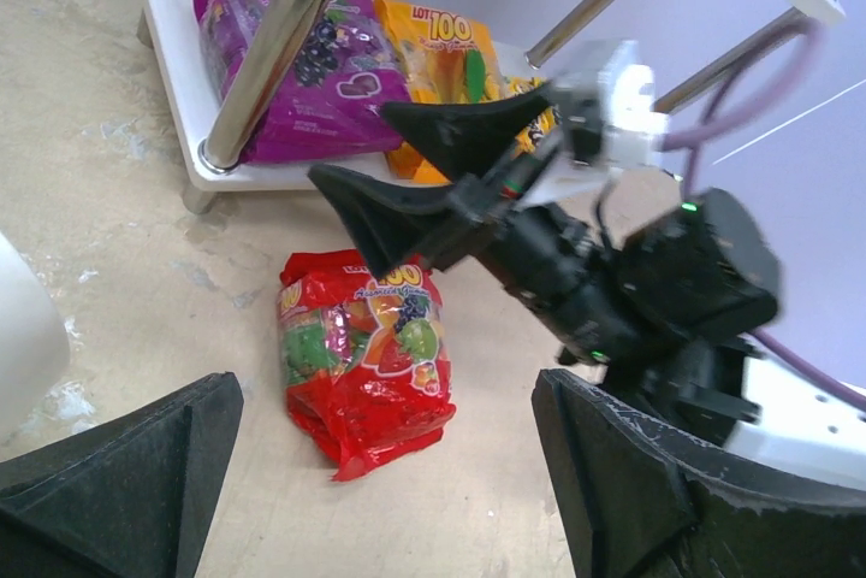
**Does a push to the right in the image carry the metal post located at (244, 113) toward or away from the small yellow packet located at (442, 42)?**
toward

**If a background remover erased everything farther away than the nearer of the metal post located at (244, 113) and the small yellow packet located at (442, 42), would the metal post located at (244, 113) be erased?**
no

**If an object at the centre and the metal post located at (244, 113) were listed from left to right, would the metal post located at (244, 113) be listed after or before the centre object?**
before

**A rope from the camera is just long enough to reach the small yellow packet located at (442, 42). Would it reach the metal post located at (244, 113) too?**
yes

